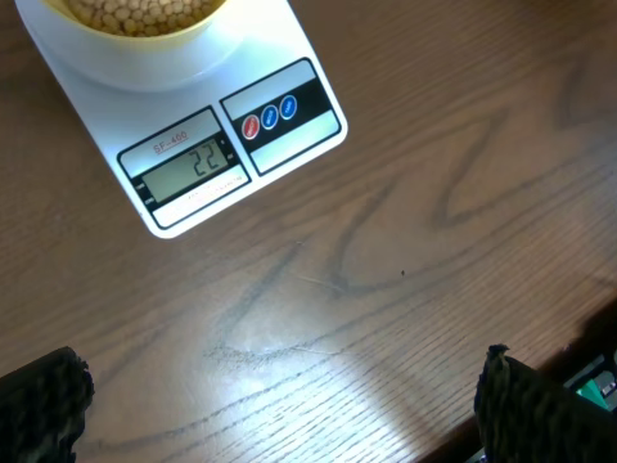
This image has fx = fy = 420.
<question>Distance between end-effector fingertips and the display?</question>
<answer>I estimate 19.9 cm.</answer>
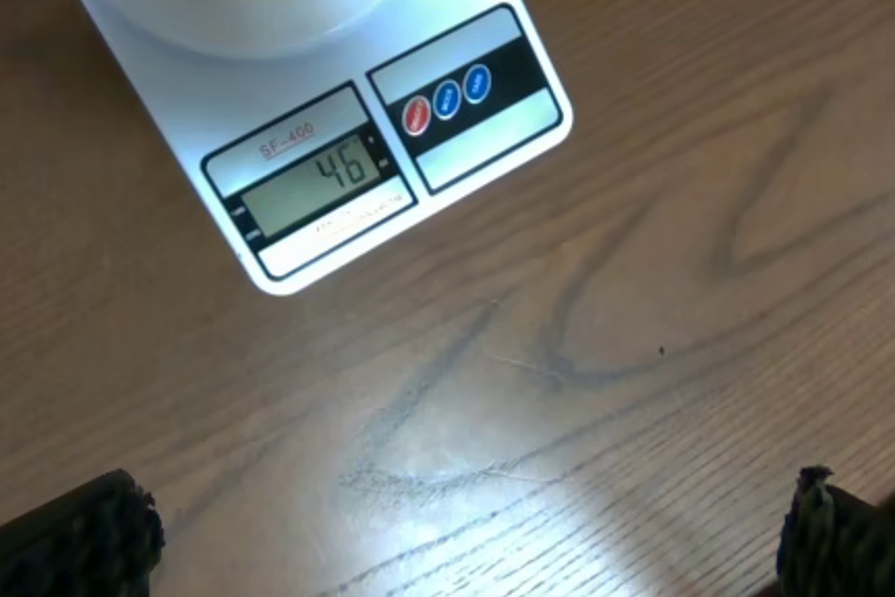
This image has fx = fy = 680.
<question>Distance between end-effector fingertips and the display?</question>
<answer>I estimate 20.0 cm.</answer>
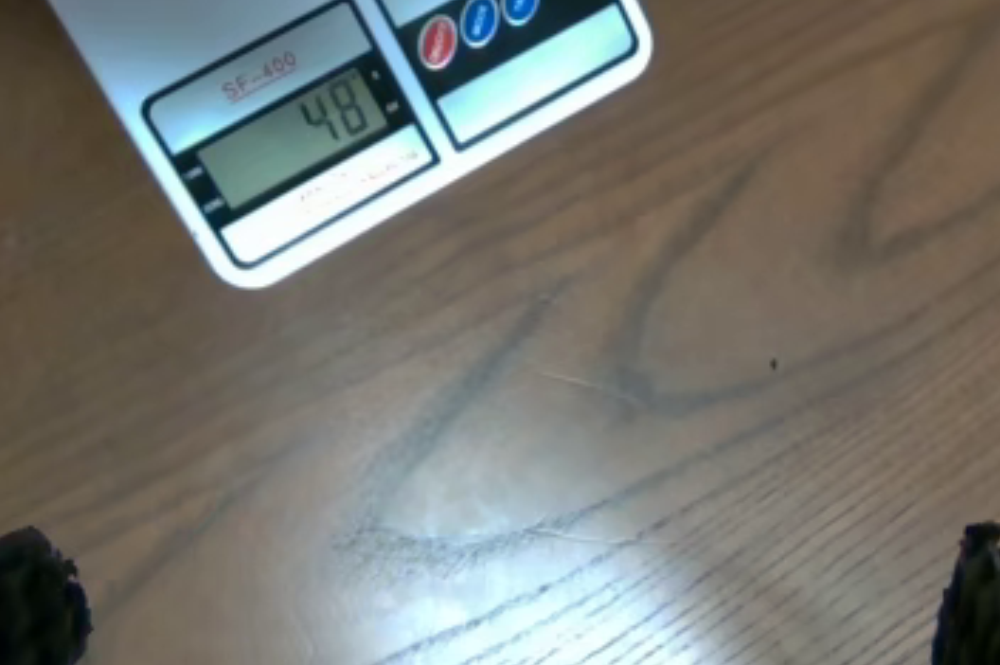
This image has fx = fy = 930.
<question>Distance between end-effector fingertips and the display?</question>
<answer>I estimate 20.0 cm.</answer>
